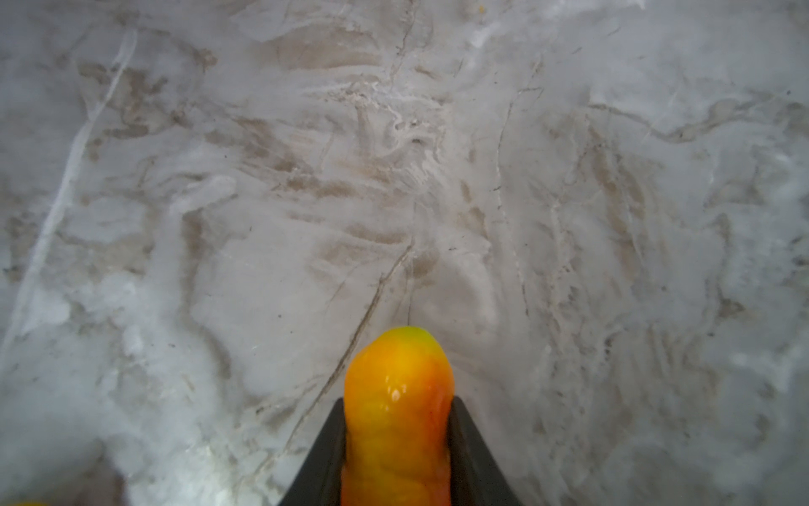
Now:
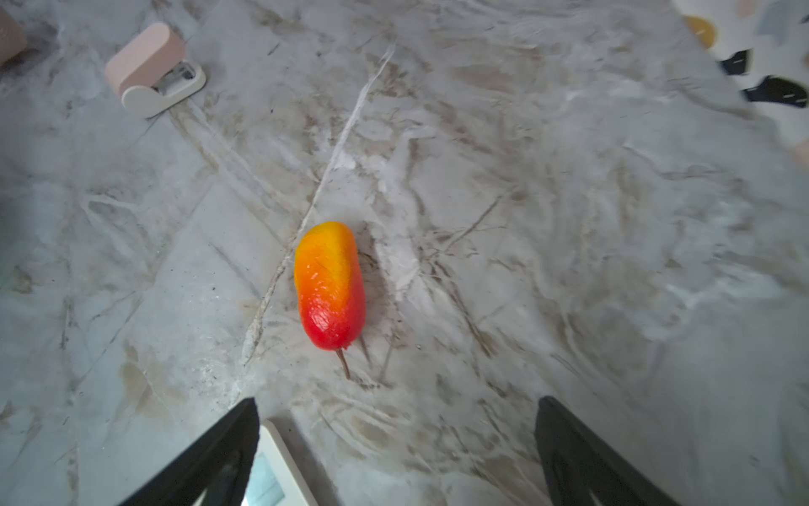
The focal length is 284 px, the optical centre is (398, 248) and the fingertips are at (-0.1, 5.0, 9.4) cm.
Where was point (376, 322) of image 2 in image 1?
out of view
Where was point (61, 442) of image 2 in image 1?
out of view
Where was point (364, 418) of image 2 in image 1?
out of view
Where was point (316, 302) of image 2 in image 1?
out of view
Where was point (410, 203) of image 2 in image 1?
[198, 358]
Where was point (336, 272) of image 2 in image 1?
out of view
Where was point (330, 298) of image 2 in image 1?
out of view
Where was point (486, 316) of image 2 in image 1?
out of view
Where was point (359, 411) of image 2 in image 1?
out of view
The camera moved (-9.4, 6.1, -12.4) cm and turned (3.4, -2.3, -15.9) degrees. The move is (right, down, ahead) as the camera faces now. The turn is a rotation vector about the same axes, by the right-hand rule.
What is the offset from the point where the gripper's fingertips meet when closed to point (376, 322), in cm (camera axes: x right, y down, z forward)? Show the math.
Match in image 1: out of view, so can't triangulate
Depth by eye ≈ 21.0 cm
Right of the camera ≈ -1.6 cm
Down from the camera ≈ 5.2 cm
Offset = (right, down, depth) − fingertips = (-1.6, 5.2, 21.0) − (-0.1, 5.0, 9.4) = (-1.5, 0.2, 11.6) cm
Would closing now pinch that exact spot? no
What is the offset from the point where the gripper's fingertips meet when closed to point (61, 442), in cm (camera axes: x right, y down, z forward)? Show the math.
Match in image 1: out of view, so can't triangulate
Depth by eye ≈ 17.5 cm
Right of the camera ≈ -20.8 cm
Down from the camera ≈ 11.3 cm
Offset = (right, down, depth) − fingertips = (-20.8, 11.3, 17.5) − (-0.1, 5.0, 9.4) = (-20.7, 6.3, 8.1) cm
Would closing now pinch that exact spot? no
